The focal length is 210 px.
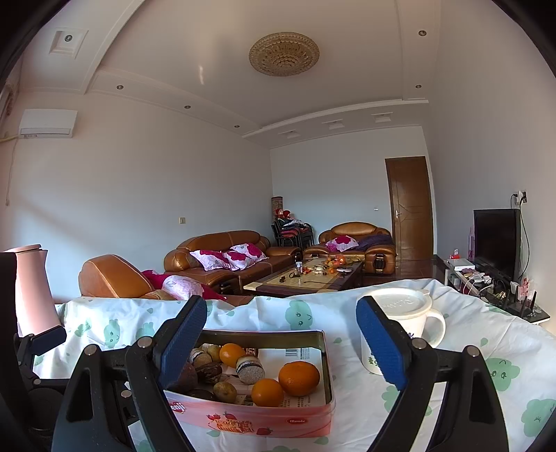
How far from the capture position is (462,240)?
86.23 inches

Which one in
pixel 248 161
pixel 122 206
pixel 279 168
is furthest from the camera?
pixel 279 168

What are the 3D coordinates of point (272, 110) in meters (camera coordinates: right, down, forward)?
(-0.144, -2.220, 3.210)

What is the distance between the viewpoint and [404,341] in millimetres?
71

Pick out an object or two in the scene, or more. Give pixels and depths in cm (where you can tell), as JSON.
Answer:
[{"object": "lidded mug", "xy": [403, 323]}, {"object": "open pink tin", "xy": [257, 422], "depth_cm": 13.7}]

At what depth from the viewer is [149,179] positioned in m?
2.331

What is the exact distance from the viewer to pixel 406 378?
0.055 meters

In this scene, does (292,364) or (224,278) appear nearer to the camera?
(292,364)

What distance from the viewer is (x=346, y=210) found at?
4216mm

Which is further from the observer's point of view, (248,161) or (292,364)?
(248,161)

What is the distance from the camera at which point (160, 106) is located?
2.344 metres

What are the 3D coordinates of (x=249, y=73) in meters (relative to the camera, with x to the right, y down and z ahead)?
(-0.396, -2.125, 2.103)

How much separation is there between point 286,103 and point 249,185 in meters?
1.792

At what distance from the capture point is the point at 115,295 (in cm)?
91.3

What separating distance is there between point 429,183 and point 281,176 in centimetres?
328.0

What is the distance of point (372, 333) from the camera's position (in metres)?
0.089

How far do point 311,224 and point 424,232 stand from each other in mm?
2434

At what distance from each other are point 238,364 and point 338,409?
0.133 m
